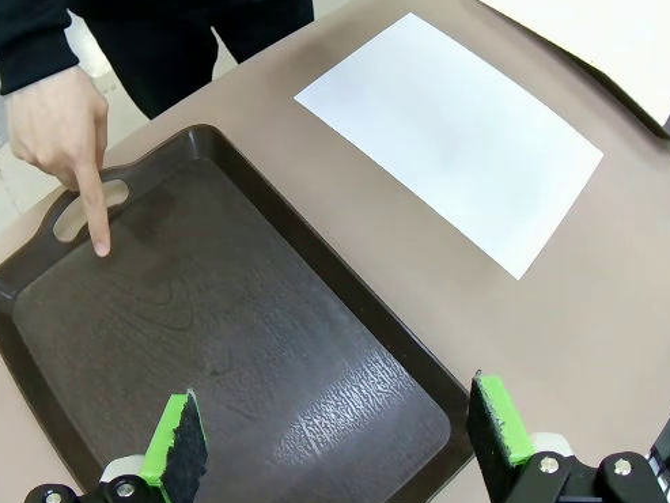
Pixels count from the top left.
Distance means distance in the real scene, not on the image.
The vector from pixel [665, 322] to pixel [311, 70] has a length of 48.2 centimetres.
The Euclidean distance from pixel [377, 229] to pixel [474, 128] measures 16.4 centimetres.
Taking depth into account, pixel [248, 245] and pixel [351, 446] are 19.6 centimetres apart.
